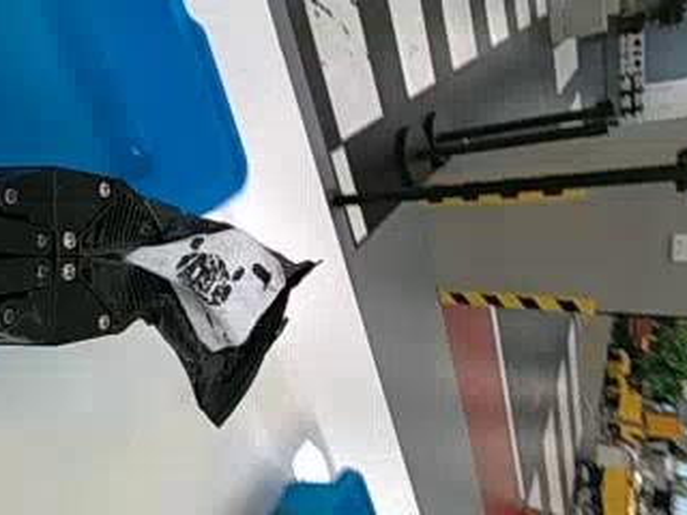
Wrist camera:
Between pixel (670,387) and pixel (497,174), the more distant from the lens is pixel (670,387).
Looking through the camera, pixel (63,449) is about 0.3 metres away.
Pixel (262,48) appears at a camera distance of 0.5 metres.
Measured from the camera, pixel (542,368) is 5.4 metres away.
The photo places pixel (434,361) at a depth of 2.8 metres.
